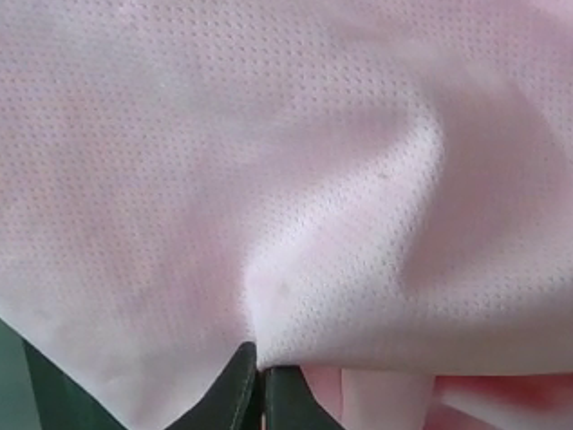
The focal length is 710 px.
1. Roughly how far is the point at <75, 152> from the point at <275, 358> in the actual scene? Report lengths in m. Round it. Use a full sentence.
The Euclidean distance from the point at <75, 152> to the point at <275, 358> measures 0.05 m.
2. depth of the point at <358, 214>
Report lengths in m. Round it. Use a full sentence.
The camera's distance to the point at <358, 214> comes out to 0.13 m.
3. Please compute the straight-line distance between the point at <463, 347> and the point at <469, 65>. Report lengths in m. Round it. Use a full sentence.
The segment joining the point at <463, 347> and the point at <469, 65> has a length of 0.05 m.
